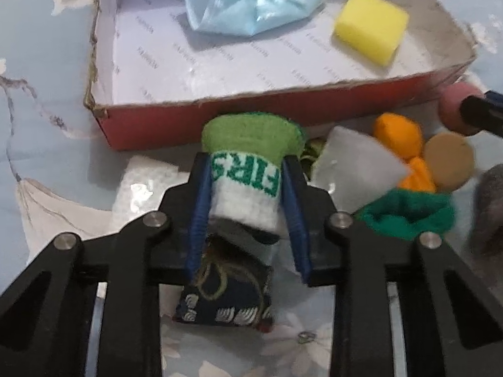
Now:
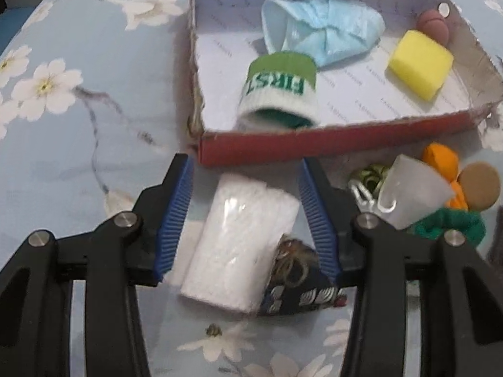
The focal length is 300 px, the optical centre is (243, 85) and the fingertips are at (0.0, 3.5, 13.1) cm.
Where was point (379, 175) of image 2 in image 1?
[316, 153]
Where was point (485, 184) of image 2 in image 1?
[456, 159]
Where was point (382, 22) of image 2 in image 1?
out of view
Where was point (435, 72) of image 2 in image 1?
[388, 33]
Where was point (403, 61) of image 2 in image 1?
[349, 24]
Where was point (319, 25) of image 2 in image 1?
out of view
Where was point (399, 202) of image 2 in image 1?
[338, 184]
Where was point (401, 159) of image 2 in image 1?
[339, 131]
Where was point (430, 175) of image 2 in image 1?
[377, 150]
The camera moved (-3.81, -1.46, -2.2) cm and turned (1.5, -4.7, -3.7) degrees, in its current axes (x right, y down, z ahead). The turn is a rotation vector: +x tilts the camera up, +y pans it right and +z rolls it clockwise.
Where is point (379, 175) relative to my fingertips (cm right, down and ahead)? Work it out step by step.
Same point in image 1: (316, 153)
Lens distortion: too large to triangulate
Depth ≈ 17.3 cm
Right of the camera ≈ 8.8 cm
Down from the camera ≈ 5.8 cm
Offset = (right, down, depth) - fingertips = (8.8, 5.8, 17.3) - (0.0, 3.5, 13.1) = (8.8, 2.3, 4.2) cm
Would the fingertips close on that exact spot? no
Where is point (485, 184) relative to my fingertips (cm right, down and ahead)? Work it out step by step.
Same point in image 1: (456, 159)
Lens distortion: too large to triangulate
Depth ≈ 15.8 cm
Right of the camera ≈ 17.8 cm
Down from the camera ≈ 7.2 cm
Offset = (right, down, depth) - fingertips = (17.8, 7.2, 15.8) - (0.0, 3.5, 13.1) = (17.8, 3.7, 2.7) cm
Would the fingertips close on that exact spot? no
